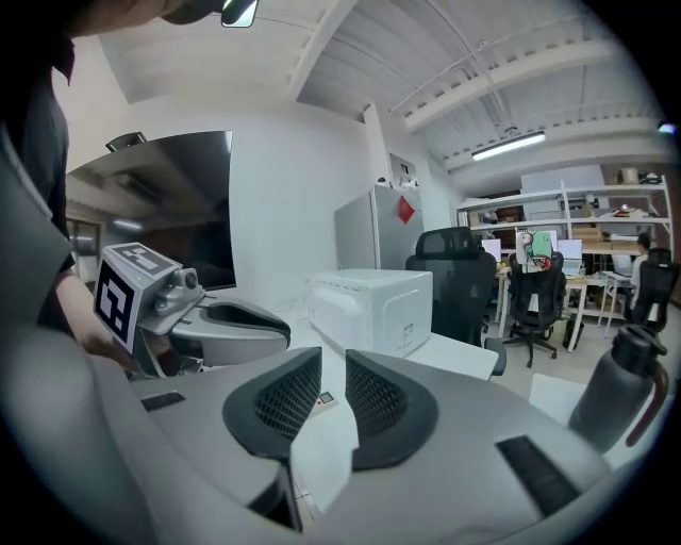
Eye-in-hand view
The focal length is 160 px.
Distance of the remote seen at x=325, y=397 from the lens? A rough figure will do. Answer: The range from the camera to the remote seen at x=325, y=397 is 33 cm.
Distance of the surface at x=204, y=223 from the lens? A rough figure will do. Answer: The range from the camera to the surface at x=204, y=223 is 52 cm.
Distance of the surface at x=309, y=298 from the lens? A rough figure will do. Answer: The range from the camera to the surface at x=309, y=298 is 68 cm.
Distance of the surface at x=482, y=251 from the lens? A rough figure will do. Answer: The range from the camera to the surface at x=482, y=251 is 65 cm.
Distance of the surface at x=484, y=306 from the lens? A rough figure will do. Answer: The range from the camera to the surface at x=484, y=306 is 62 cm.
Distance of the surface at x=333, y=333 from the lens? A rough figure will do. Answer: The range from the camera to the surface at x=333, y=333 is 53 cm.
